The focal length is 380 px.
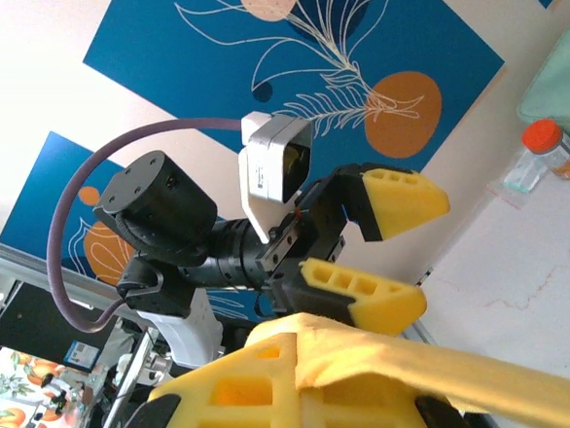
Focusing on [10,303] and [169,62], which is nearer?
[169,62]

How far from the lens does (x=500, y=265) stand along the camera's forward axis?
665 mm

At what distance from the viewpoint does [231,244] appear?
0.282 meters

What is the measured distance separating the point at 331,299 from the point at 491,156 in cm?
74.1

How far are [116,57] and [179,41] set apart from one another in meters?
0.100

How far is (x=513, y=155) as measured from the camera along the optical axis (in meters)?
0.789

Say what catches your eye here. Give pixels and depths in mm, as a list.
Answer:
- napkin [441,366]: 66 mm

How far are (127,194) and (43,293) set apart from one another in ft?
2.218

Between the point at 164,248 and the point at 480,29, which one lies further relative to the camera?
the point at 480,29

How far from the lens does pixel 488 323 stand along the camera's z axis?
63.3 cm

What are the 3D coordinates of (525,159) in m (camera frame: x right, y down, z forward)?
(0.459, -0.105, 0.713)

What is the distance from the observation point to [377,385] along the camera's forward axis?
0.224 ft

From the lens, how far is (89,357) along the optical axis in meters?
0.853

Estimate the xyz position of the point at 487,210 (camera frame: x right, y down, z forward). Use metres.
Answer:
(0.402, -0.007, 0.745)

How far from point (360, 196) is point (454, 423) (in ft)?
0.792

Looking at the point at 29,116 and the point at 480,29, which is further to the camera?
the point at 480,29

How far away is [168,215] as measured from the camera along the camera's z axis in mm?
254

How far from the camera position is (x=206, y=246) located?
285 millimetres
